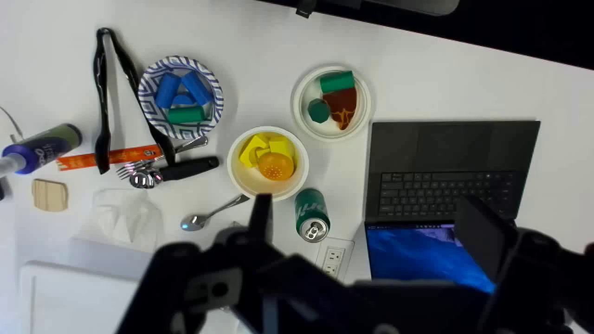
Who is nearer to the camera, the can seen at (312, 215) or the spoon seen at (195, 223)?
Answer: the can
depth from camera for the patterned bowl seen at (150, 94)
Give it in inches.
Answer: roughly 23.9 inches
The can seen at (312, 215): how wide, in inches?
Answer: roughly 2.4 inches
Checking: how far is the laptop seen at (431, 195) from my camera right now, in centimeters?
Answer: roughly 73.6 centimeters
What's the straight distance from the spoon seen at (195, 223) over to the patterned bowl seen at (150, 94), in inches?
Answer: roughly 11.0 inches
